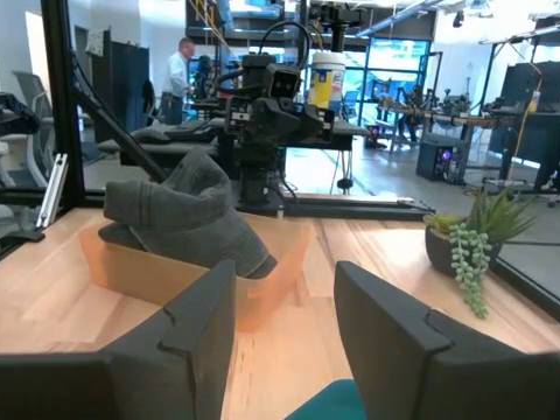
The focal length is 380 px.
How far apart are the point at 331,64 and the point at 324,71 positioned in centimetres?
2.9

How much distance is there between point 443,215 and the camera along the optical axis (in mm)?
596

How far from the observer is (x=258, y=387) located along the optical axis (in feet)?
1.090

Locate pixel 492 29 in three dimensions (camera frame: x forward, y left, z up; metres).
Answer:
(4.434, -2.401, 2.040)

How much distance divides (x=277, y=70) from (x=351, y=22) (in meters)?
0.826

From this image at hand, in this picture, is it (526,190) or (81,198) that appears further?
(526,190)

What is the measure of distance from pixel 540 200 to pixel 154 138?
4.055m

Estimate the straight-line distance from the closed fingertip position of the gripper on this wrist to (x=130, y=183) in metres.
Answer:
0.346

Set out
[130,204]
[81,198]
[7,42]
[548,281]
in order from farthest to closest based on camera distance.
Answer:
1. [7,42]
2. [548,281]
3. [81,198]
4. [130,204]

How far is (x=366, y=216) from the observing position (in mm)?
800

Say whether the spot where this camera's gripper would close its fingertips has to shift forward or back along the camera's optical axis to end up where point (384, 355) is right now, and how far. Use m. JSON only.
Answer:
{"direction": "back", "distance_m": 0.032}

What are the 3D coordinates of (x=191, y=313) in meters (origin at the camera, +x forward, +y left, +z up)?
(0.070, 0.017, -0.019)

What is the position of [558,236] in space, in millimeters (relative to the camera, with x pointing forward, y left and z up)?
(3199, -2246, -213)

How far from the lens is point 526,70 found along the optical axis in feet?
12.458

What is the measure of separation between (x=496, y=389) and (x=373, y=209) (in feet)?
2.576

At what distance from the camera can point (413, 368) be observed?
6.7cm

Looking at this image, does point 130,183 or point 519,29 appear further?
point 519,29

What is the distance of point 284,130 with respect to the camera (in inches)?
21.59

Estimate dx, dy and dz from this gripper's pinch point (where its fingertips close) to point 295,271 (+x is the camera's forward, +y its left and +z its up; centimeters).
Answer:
(39.6, -1.7, -6.2)

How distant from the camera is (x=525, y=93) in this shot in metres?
3.768

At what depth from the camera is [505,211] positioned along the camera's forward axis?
20.96 inches

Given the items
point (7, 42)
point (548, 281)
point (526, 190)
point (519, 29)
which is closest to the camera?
point (548, 281)

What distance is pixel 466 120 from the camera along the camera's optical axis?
12.852 feet

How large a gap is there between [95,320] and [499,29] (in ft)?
17.307

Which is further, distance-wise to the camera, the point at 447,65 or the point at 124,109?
the point at 447,65

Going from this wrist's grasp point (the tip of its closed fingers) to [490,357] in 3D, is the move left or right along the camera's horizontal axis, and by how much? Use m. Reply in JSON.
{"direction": "right", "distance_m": 0.029}

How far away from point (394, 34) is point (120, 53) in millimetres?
3180
